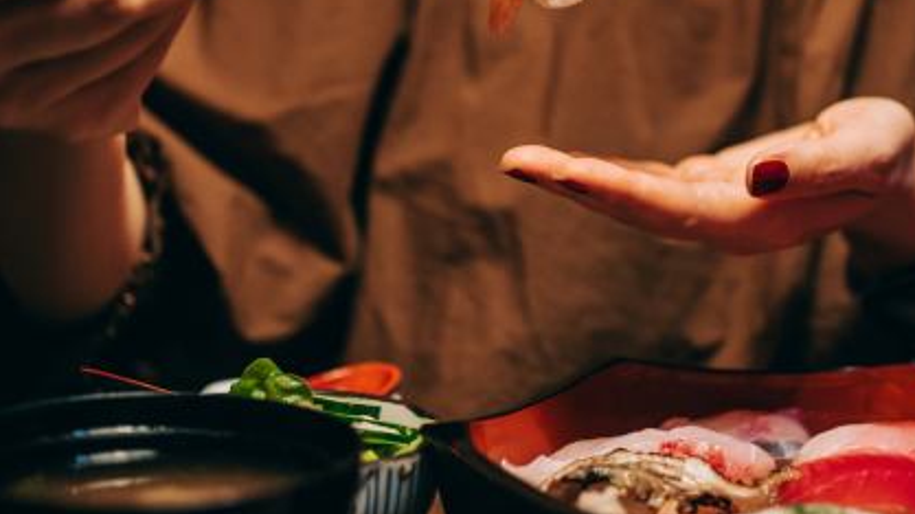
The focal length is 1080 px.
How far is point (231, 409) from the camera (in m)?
0.257
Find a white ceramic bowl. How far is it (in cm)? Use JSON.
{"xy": [380, 488], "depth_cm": 26.8}
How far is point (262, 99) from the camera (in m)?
0.507
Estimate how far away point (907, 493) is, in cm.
27.5
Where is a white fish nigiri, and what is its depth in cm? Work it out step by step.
Location: (657, 442)
Edge pixels: (501, 464), (764, 451)
Apparent size = √((764 - 501)² + (464 - 451)²) = 263 px
True size ≈ 7.3 cm
Depth = focal length · true size / apparent size = 1080 · 7.3 / 263 = 30.0 cm
